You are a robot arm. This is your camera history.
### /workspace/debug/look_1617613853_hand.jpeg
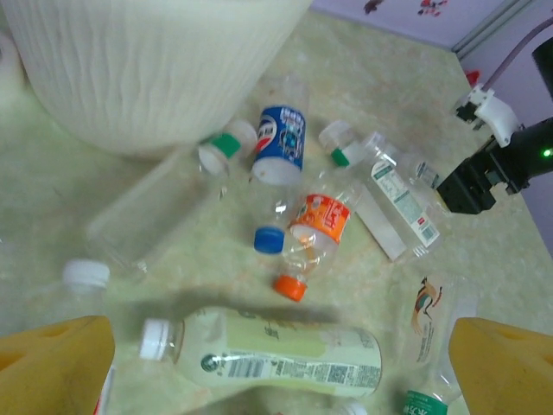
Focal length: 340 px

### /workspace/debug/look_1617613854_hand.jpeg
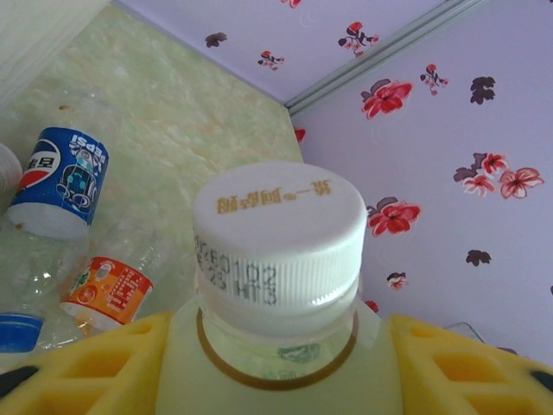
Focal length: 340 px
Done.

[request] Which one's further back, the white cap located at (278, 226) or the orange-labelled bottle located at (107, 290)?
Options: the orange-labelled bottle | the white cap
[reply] the orange-labelled bottle
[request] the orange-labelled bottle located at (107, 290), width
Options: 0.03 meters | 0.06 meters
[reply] 0.06 meters
